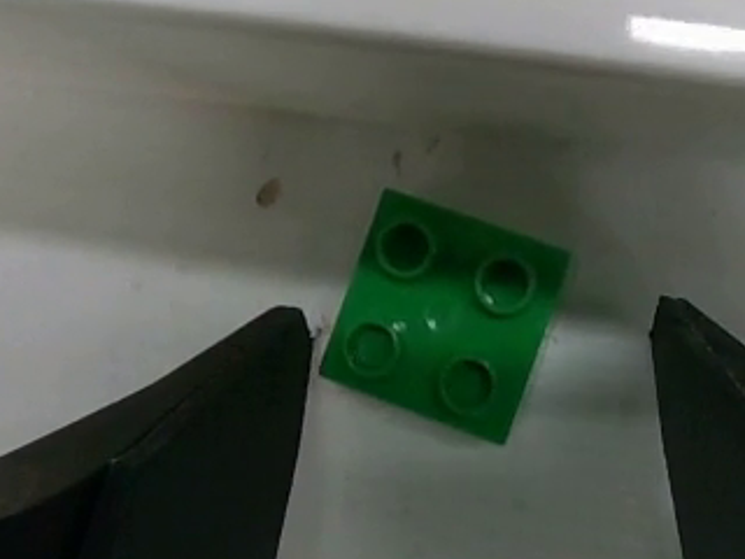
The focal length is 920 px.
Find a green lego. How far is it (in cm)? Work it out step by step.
Pixel: (452, 296)
Edges: (411, 409), (479, 221)
Span in pixels = sqrt((479 - 411)^2 + (409 - 221)^2) = 200 px
Real span ≈ 3.1 cm
Depth = focal length * real span / span in pixels = 920 * 3.1 / 200 = 14.3 cm
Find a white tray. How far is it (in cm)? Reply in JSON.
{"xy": [12, 173], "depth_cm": 17.1}
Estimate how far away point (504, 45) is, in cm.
6.6
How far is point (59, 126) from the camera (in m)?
0.17
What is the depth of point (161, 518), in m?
0.09
